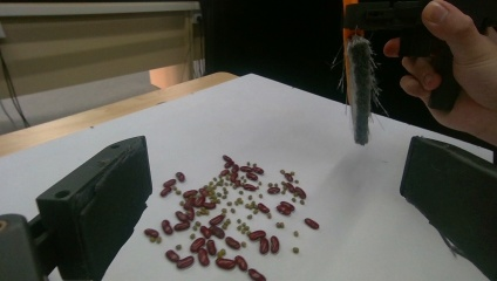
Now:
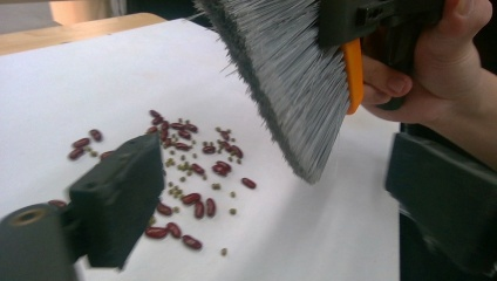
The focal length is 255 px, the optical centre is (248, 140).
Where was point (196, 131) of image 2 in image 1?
[262, 173]
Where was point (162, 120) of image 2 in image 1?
[233, 163]
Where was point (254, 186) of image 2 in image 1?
[317, 227]
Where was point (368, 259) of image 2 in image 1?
out of view
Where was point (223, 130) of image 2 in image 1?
[287, 172]
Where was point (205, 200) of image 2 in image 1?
[270, 238]
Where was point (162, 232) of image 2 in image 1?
[231, 264]
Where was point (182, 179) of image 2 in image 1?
[249, 217]
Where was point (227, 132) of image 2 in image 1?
[291, 175]
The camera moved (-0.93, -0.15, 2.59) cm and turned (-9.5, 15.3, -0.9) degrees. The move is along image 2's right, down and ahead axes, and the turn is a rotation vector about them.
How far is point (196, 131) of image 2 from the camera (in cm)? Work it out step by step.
Match in image 1: (262, 173)
Lens distortion: small
With the camera's turn undone = (262, 173) rotated by (9.5, -15.3, 0.9) degrees = (193, 130)
Disparity in x = 193 − 196 = -3 px, too small to triangulate
Estimated depth ≈ 29.5 cm
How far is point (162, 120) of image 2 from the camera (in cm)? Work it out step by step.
Match in image 1: (233, 163)
Lens distortion: small
With the camera's turn undone = (233, 163) rotated by (9.5, -15.3, 0.9) degrees = (162, 120)
Disparity in x = 162 − 162 = 0 px, too small to triangulate
Estimated depth ≈ 29.5 cm
